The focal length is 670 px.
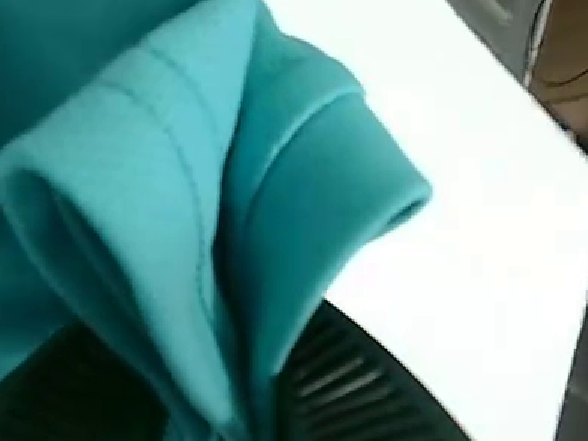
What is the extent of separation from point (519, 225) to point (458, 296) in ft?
0.21

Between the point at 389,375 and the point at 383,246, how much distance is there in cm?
22.0

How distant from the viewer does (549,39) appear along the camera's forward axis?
1.73 m

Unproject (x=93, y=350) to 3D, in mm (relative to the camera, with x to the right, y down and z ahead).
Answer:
(-31, 20, 106)

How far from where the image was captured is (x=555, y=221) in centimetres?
41.1

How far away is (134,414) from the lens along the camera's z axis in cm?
9.8

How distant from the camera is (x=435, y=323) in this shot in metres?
0.34

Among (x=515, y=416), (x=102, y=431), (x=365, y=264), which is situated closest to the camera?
(x=102, y=431)

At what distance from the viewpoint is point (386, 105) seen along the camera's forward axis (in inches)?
12.60

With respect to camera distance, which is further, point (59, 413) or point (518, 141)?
point (518, 141)

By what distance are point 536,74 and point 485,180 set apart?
1.49 meters

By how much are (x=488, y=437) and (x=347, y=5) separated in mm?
233

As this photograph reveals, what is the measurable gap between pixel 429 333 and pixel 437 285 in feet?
0.08

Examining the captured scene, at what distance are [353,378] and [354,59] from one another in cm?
22.9

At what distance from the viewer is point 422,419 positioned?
9.3 cm

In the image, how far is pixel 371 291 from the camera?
31.4cm

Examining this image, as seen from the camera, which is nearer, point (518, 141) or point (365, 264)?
point (365, 264)

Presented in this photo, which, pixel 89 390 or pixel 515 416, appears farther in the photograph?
pixel 515 416

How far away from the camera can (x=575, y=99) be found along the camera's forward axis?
1640 mm

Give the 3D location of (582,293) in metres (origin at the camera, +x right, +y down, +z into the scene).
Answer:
(0.177, 0.044, 0.430)

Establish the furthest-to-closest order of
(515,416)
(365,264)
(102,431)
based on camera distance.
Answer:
(515,416)
(365,264)
(102,431)

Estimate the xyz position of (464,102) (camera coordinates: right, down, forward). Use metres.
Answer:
(0.089, -0.062, 0.357)

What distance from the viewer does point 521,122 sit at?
38.9 cm
